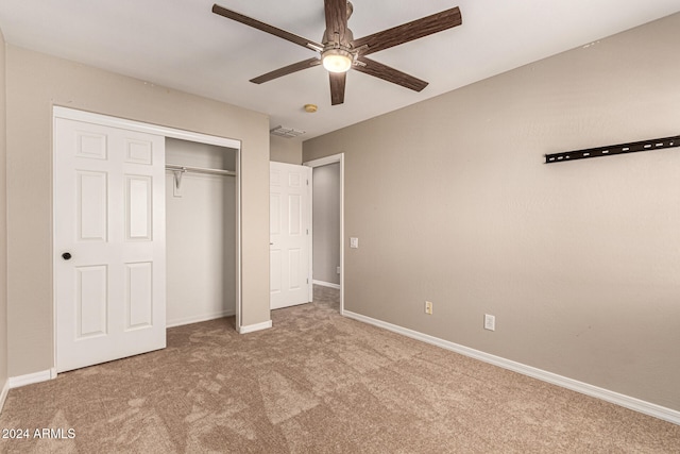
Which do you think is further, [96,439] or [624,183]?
[624,183]

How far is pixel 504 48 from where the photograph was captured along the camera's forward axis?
238 centimetres

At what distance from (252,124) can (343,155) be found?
125 cm

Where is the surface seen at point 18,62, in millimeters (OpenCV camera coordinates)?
(-2418, -1239, 2387)

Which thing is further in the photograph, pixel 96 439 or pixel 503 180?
pixel 503 180

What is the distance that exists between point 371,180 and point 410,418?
2635 millimetres

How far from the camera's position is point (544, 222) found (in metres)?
2.53

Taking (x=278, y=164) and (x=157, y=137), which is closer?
(x=157, y=137)

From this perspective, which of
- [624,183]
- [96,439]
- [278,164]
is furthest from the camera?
[278,164]

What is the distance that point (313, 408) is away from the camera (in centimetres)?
209

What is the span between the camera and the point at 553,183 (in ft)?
8.18

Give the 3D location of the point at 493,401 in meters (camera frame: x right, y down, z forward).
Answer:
(1.07, 1.21, 2.21)

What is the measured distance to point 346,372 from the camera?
2607 mm

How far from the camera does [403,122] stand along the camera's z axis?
3561 millimetres

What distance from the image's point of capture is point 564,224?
2430 mm

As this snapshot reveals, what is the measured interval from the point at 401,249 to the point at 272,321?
1.84m

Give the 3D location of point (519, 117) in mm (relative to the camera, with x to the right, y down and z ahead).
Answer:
(1511, -924, 2678)

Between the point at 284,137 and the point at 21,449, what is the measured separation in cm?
400

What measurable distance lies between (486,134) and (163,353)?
3.62 m

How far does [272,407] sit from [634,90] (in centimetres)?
324

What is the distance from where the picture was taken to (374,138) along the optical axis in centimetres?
388

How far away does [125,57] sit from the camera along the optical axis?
8.28 ft

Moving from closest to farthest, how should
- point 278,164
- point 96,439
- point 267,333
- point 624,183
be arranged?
point 96,439, point 624,183, point 267,333, point 278,164
